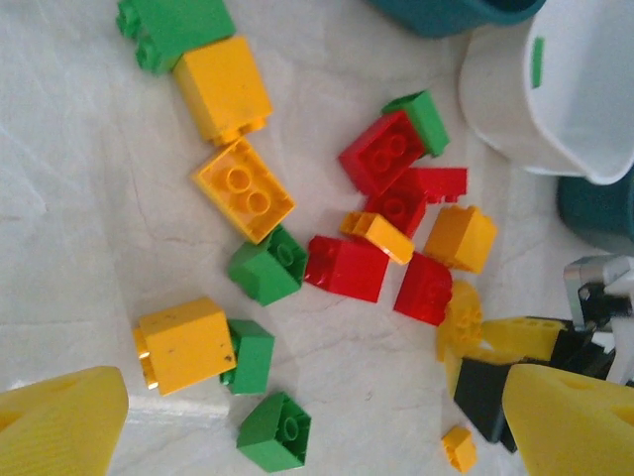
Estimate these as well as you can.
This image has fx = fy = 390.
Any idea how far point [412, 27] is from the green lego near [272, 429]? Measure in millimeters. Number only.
266
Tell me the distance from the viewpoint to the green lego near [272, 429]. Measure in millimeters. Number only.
221
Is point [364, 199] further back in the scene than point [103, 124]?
Yes.
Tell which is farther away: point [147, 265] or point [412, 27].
point [412, 27]
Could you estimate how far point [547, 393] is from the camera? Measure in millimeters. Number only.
77
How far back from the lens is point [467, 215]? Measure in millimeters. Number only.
279
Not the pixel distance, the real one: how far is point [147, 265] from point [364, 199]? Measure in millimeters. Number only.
143
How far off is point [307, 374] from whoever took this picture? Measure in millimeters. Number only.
259
